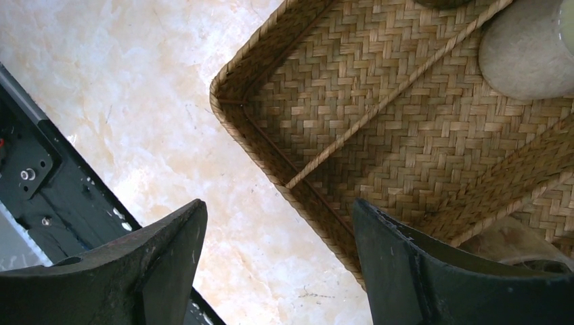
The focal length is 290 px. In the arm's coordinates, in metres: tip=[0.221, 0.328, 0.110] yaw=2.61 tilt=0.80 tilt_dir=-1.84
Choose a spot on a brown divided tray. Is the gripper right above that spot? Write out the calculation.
Brown divided tray: pixel (453, 156)
Where the gripper would land: (294, 191)
Gap right in the image ~ 0.104 m
Gap up in the image ~ 0.021 m
Image right, in the arm's axes = (cos(yaw), sin(yaw)) = (cos(2.61), sin(2.61)) = (-0.862, 0.507)
Image up, in the arm's axes = (-sin(yaw), cos(yaw)) = (-0.507, -0.862)
Move = gap right * image right + gap up * image up = 0.104 * (-0.862, 0.507) + 0.021 * (-0.507, -0.862) = (-0.100, 0.035) m
Goal = tip + move = (0.221, 0.328) + (-0.100, 0.035) = (0.121, 0.363) m
Distance to move = sqrt((-0.100)**2 + 0.035**2) = 0.106 m
Lined up (within 0.02 m)? 0.106 >= 0.02, so no
